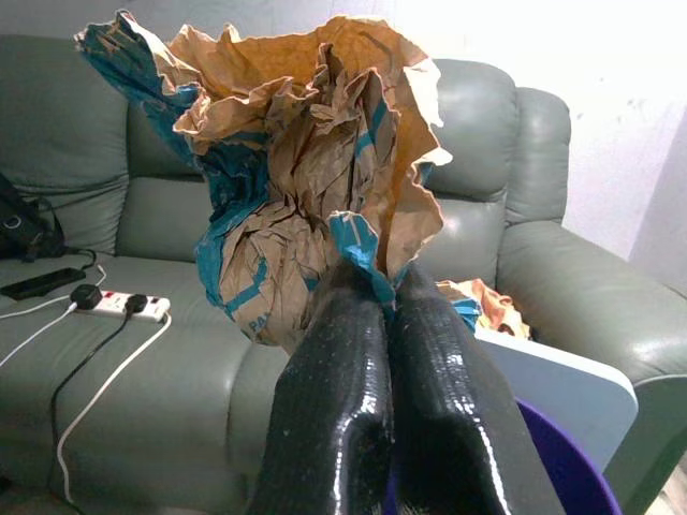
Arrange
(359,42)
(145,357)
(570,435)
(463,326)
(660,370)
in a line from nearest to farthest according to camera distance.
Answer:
1. (463,326)
2. (359,42)
3. (570,435)
4. (660,370)
5. (145,357)

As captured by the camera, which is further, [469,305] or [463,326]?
[469,305]

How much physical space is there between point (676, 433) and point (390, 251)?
0.814m

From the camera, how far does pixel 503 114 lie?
1065mm

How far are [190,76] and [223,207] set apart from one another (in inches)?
1.83

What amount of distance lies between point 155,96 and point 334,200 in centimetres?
5.7

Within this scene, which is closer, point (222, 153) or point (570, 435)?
point (222, 153)

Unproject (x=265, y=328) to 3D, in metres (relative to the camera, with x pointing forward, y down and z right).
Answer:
(0.130, 0.023, -0.023)

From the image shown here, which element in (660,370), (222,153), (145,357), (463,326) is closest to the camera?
(463,326)

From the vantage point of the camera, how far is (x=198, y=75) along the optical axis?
4.66 inches

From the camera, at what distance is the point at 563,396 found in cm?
48.5

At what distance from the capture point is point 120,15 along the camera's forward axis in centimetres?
10.5

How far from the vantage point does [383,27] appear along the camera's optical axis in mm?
96

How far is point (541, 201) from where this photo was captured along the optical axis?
3.552 ft

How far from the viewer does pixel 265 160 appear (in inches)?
5.27

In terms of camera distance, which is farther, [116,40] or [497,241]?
[497,241]

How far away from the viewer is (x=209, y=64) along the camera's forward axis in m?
0.119

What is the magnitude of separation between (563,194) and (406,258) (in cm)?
117.4

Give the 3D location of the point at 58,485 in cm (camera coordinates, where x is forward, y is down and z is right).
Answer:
(77.6, 41.5, -50.6)

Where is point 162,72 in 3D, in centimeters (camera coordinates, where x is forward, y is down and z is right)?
(11.0, -4.6, -4.6)

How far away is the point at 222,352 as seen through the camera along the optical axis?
30.24 inches

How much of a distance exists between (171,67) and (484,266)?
1018mm

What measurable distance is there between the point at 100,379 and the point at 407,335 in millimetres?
787
